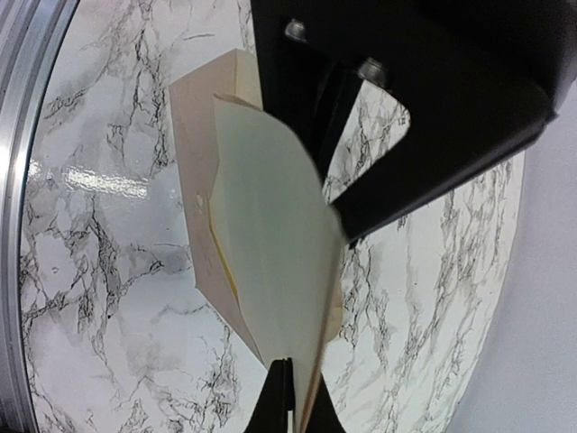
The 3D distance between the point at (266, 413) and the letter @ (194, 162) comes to 21.2 cm.
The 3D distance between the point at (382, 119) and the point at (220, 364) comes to 31.0 cm.
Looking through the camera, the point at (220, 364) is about 28.3 cm away.
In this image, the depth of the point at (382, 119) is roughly 32.1 cm.
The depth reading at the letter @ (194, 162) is 24.4 cm.
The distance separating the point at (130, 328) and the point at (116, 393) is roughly 8.0 cm.
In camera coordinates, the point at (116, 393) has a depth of 24.5 cm.
